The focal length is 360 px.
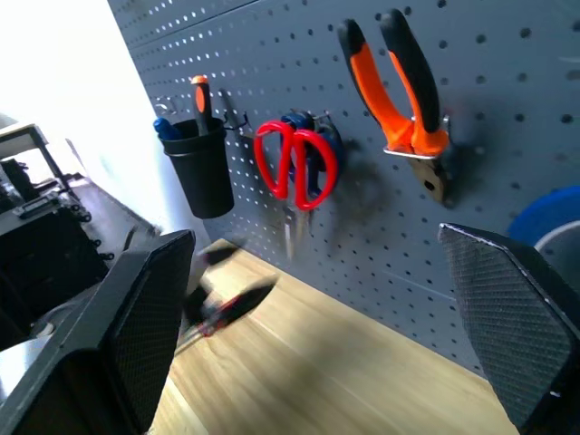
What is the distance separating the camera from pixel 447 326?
39.1 centimetres

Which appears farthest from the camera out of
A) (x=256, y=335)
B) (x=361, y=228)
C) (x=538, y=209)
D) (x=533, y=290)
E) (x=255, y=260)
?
(x=255, y=260)

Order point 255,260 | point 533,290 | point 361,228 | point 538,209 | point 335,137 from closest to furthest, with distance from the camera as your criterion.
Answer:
point 533,290 → point 538,209 → point 335,137 → point 361,228 → point 255,260

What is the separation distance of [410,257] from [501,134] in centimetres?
16.7

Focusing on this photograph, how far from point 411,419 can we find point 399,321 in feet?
0.38

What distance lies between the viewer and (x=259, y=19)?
35.1cm

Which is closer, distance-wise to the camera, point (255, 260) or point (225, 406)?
point (225, 406)

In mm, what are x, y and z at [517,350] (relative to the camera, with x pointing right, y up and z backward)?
(48, -28, -72)

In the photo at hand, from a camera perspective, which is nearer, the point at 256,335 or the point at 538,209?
the point at 538,209

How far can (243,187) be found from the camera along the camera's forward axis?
1.886ft

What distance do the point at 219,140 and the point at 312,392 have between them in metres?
0.32

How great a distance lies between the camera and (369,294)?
0.47m

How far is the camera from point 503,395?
76mm

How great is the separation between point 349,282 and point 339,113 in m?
0.25

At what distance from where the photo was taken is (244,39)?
384 mm

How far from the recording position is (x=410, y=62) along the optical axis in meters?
0.20

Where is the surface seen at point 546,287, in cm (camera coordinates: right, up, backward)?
(5.0, -1.4, -6.6)

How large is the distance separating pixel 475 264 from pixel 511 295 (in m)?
0.01

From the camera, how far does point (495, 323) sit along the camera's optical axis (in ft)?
0.26

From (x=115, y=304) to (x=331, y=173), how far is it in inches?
11.29

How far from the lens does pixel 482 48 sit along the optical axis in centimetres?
22.2

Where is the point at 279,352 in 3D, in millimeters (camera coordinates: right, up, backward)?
(-5, -186, -479)

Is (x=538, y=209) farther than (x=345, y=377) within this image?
No
